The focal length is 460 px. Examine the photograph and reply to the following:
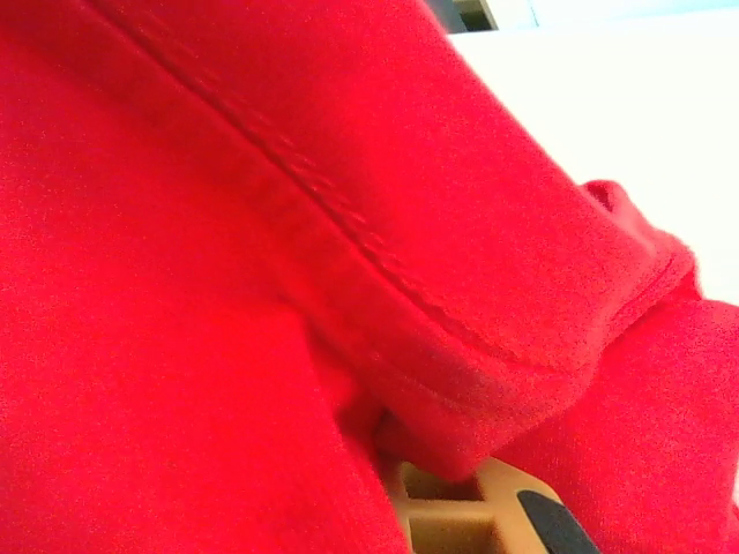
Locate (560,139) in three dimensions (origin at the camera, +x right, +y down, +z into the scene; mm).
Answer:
(189, -132, 440)

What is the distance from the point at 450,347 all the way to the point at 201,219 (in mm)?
37

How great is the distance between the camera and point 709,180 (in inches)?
13.52

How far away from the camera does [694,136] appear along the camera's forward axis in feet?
1.197

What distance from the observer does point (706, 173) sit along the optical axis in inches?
13.67

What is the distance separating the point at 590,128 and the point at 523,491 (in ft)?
1.448

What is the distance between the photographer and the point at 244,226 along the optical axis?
61mm

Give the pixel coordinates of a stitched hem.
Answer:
(381, 300)

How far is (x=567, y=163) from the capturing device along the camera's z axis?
0.424m

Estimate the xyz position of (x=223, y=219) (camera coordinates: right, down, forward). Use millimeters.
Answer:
(-19, -7, 60)

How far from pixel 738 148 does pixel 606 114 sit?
0.367 feet

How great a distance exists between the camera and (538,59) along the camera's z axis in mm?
506

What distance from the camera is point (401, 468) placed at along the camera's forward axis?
0.232ft

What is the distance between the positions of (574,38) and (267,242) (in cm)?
55.3

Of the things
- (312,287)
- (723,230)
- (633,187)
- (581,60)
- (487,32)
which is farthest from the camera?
(487,32)

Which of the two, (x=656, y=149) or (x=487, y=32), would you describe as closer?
(x=656, y=149)

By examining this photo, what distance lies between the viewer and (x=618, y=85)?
0.429m

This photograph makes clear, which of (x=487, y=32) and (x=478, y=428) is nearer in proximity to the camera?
(x=478, y=428)
